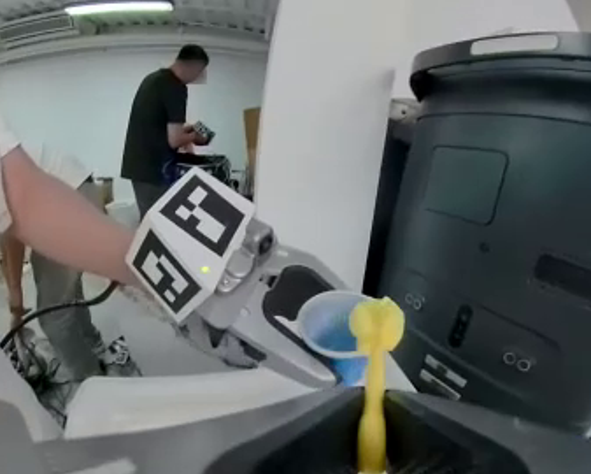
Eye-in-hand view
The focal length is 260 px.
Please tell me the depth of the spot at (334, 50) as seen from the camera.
16.8 inches
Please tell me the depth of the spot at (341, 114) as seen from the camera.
18.4 inches
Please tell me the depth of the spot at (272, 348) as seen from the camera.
7.5 inches
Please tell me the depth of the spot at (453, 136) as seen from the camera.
15.5 inches
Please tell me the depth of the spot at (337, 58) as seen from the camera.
17.1 inches
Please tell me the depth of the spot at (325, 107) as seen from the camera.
18.0 inches
